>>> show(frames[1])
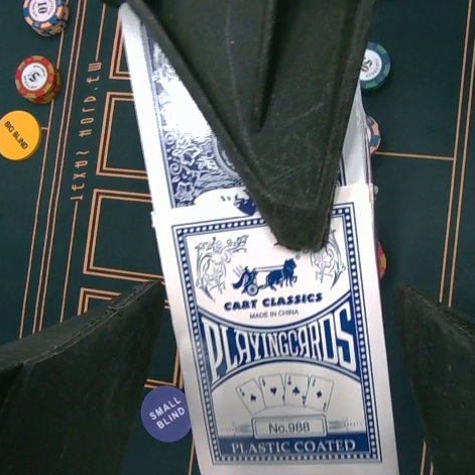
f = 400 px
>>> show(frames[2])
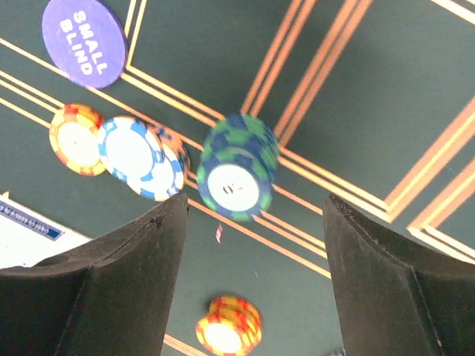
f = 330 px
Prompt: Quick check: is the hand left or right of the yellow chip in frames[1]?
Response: Right

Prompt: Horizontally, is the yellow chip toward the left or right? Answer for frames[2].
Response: Left

